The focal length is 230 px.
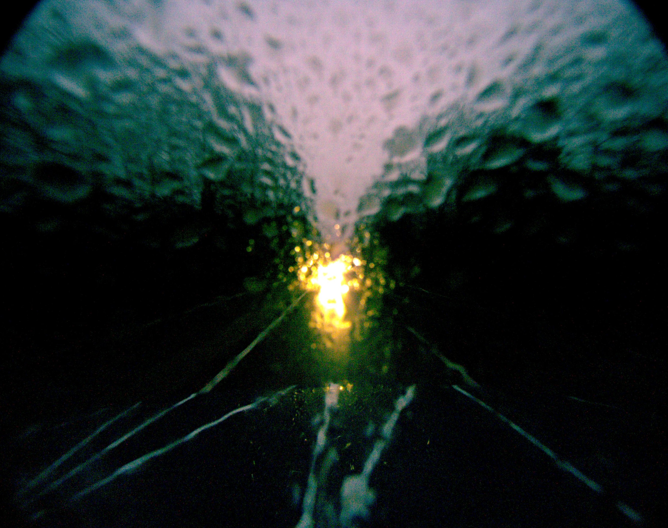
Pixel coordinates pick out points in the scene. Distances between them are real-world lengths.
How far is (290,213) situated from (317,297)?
31.8 meters

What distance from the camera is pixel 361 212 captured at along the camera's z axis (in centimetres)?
7431

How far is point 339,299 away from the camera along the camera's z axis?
1018 centimetres

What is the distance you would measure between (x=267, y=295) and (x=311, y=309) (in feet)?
19.6

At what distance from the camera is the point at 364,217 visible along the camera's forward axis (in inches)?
3009

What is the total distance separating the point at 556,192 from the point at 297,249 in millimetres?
49320

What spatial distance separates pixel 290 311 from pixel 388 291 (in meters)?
6.38

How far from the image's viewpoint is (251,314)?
858 centimetres

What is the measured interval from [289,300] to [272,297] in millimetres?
1811

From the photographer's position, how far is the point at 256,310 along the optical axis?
9292mm

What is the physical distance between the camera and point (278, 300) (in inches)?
455

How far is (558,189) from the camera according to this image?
46.2 feet

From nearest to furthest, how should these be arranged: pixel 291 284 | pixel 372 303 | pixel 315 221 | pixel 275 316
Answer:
pixel 275 316, pixel 372 303, pixel 291 284, pixel 315 221

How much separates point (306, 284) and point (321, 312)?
12205 mm

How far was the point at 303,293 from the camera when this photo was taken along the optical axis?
13.4 meters

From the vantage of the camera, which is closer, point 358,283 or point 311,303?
point 311,303

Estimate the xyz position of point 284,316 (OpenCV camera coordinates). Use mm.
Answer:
(-1668, 1631, 7664)

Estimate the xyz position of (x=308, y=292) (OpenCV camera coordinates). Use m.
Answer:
(-1.60, 1.54, 14.01)

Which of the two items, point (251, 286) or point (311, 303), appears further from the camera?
point (251, 286)

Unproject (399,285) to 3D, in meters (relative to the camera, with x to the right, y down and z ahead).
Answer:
(4.42, 1.29, 16.07)

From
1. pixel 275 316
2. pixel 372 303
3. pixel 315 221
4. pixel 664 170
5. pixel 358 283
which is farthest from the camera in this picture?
pixel 315 221

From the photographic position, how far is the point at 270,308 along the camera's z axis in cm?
952

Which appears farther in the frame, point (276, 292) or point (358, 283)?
point (358, 283)
